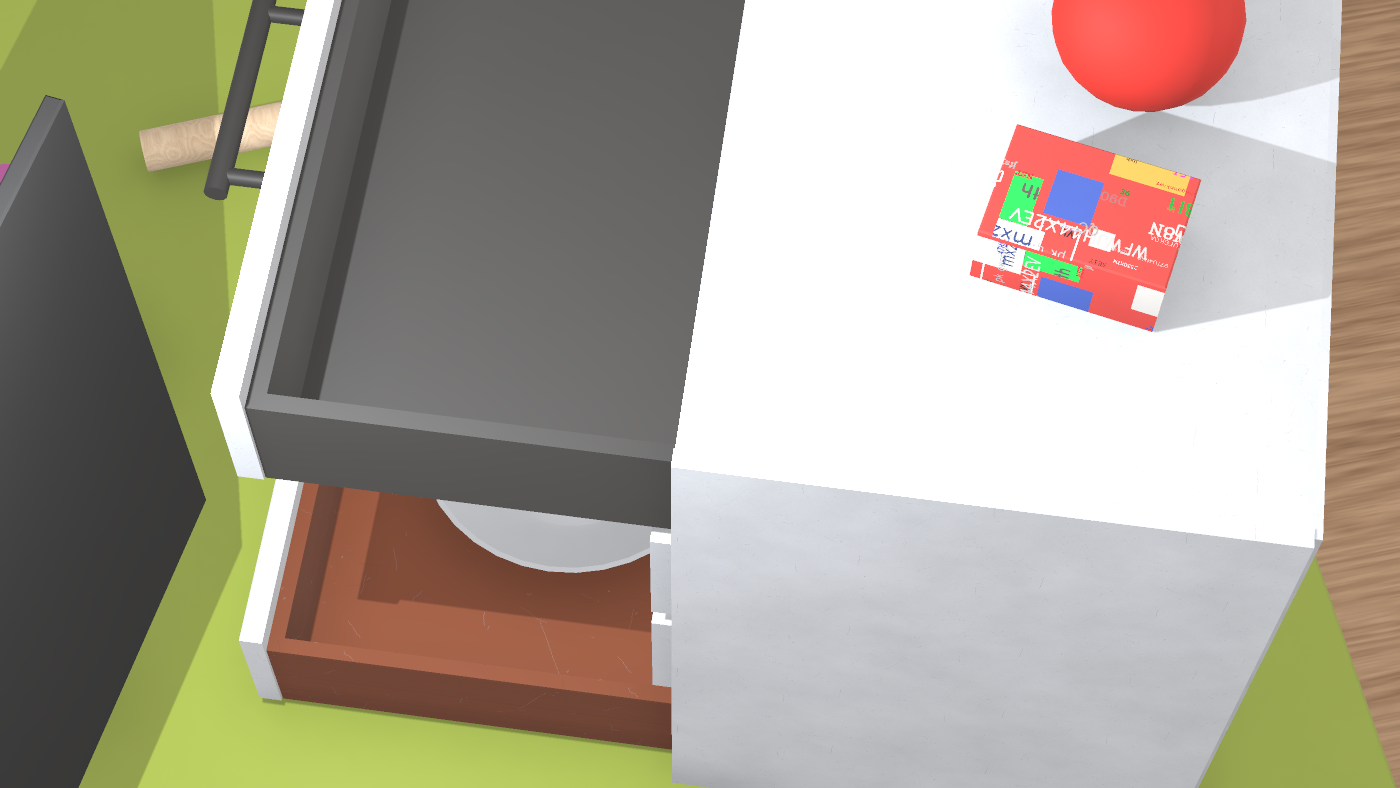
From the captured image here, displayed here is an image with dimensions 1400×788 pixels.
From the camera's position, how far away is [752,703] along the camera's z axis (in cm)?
135.1

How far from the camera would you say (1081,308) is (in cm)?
116.2

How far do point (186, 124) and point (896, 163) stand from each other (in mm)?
584

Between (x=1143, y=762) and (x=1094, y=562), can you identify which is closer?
(x=1094, y=562)

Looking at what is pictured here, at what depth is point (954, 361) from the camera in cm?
115.2

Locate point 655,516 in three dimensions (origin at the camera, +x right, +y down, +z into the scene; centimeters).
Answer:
(-1.9, 5.4, 120.9)

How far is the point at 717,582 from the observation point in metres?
1.226

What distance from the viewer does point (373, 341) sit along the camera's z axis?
125.8 centimetres

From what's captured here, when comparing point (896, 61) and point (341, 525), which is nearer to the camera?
point (896, 61)

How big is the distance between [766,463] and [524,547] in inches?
15.52

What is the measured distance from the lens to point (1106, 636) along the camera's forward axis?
4.002ft

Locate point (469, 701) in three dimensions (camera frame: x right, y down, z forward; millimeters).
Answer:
(-121, 161, 1446)

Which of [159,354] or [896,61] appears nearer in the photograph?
[896,61]

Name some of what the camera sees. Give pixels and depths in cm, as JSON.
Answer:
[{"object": "box", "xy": [1084, 227], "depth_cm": 113.9}]

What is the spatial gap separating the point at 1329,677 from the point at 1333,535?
0.721 meters

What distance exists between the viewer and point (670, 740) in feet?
4.778

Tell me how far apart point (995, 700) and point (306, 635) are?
39.4 centimetres

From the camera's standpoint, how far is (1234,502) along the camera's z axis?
112.3cm
